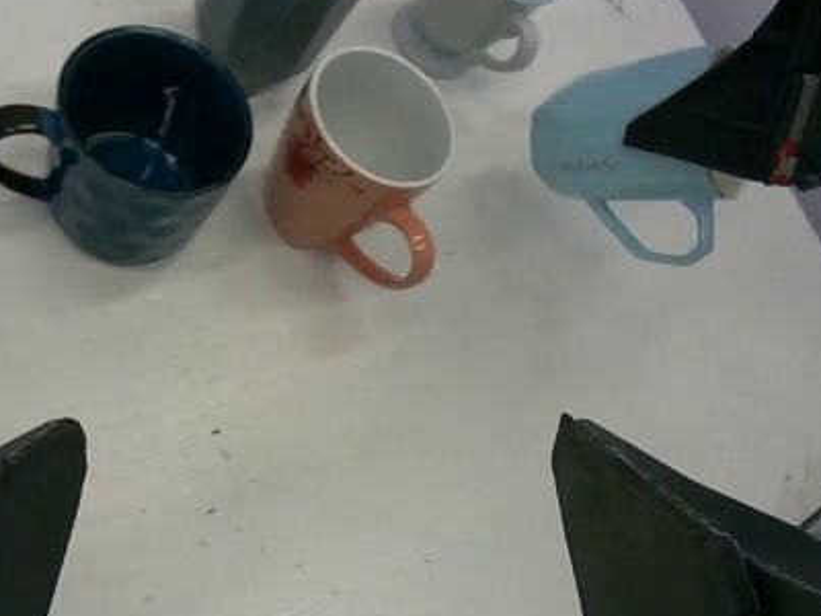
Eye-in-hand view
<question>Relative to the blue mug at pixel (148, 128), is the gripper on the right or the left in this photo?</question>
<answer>right</answer>
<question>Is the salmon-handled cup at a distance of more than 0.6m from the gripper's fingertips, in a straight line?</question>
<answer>No.</answer>
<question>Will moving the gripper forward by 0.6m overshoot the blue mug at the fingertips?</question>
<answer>Yes.</answer>
